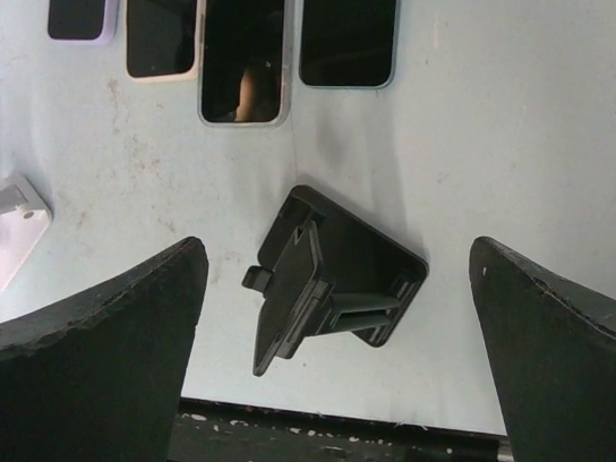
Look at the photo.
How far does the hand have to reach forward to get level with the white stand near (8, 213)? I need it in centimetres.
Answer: 19.0 cm
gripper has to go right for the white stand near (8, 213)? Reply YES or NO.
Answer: NO
